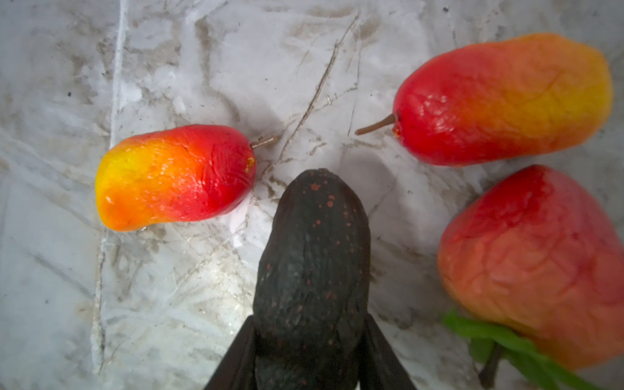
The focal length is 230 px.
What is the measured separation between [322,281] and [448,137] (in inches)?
2.73

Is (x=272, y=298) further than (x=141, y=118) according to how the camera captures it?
No

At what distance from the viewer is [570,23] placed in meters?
0.118

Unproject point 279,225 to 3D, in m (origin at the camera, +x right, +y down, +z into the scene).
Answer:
(-0.012, 0.011, 0.087)

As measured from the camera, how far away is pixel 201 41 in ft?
0.475

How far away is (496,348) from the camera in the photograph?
8.1 cm

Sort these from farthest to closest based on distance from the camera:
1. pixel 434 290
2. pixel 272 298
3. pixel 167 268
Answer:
pixel 167 268 → pixel 434 290 → pixel 272 298

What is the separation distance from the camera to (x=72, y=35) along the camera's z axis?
0.159m

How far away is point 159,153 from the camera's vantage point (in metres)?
0.096

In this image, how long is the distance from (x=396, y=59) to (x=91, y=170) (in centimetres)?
20.1

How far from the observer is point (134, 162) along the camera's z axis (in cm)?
9.8

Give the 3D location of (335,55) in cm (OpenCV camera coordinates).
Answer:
(1.3, -7.5, 13.3)

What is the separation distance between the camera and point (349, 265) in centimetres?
7.7

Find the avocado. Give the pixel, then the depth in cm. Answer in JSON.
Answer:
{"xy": [312, 258], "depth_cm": 7.6}

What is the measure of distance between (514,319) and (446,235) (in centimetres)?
3.7

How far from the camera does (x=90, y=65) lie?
0.155 meters

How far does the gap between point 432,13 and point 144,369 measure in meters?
0.253

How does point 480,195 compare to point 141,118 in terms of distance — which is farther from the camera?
point 141,118
